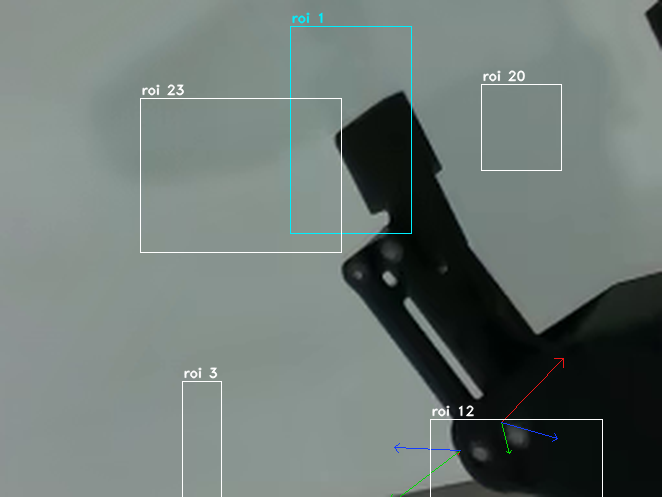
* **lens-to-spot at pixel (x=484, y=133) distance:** 49.3 centimeters
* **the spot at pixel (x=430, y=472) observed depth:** 68.9 centimeters
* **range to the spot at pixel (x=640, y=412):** 24.6 centimeters
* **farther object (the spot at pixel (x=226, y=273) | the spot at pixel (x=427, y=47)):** the spot at pixel (x=226, y=273)
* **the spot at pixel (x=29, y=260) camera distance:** 54.5 centimeters
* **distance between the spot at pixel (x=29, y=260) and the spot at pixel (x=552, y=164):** 18.3 centimeters
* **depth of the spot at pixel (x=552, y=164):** 50.8 centimeters
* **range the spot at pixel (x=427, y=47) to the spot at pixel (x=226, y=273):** 13.5 centimeters
